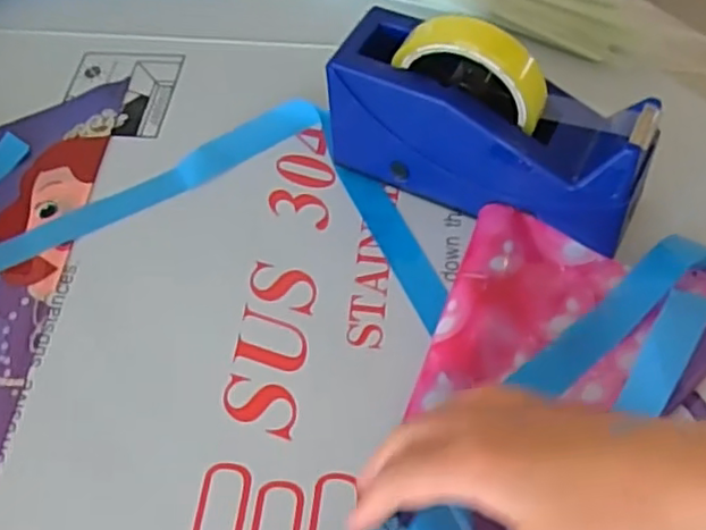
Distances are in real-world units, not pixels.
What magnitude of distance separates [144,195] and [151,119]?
77mm

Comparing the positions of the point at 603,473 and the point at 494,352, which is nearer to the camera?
the point at 603,473

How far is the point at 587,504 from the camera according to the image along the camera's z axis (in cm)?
24.7

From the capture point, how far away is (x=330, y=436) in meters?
0.423

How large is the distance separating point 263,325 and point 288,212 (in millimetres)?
92

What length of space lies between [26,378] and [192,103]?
0.818 ft

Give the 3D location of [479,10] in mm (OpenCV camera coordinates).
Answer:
(104, -208, 585)

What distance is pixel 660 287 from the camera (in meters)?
0.437

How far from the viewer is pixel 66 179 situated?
546mm

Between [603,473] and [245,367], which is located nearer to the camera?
[603,473]

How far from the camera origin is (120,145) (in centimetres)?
56.0

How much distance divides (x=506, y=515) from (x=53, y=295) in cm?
35.2

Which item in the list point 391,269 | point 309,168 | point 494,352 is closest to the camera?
point 494,352

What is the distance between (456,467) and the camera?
27.7 cm

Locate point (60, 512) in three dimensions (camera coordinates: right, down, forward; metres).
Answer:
(-0.178, 0.151, 0.443)

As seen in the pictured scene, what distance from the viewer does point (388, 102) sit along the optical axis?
448mm

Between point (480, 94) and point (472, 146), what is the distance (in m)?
0.032

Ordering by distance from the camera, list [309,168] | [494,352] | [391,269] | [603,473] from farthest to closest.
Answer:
[309,168], [391,269], [494,352], [603,473]

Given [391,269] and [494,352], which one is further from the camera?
[391,269]

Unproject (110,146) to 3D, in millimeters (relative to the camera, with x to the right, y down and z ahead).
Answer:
(-188, -92, 559)

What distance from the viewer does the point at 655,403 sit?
390mm

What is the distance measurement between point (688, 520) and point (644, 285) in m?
0.232

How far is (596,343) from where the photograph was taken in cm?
43.0
